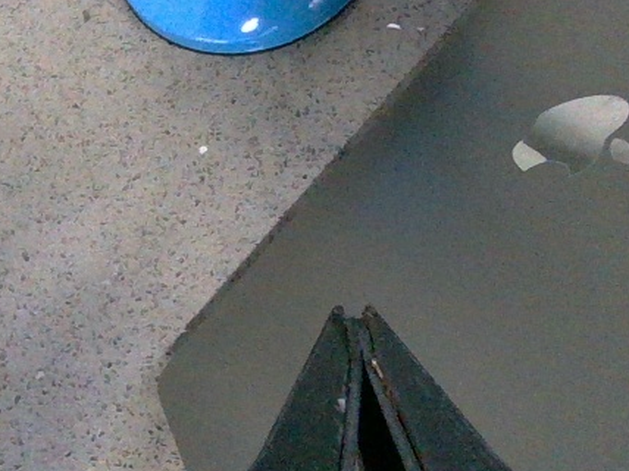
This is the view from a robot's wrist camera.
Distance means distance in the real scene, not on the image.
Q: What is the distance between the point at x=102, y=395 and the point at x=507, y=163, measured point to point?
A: about 20 centimetres
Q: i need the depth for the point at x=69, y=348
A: about 25 centimetres
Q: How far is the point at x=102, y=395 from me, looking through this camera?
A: about 25 centimetres
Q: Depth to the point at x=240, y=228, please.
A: about 26 centimetres
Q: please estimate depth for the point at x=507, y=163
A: about 25 centimetres
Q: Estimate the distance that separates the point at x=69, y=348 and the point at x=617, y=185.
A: about 24 centimetres
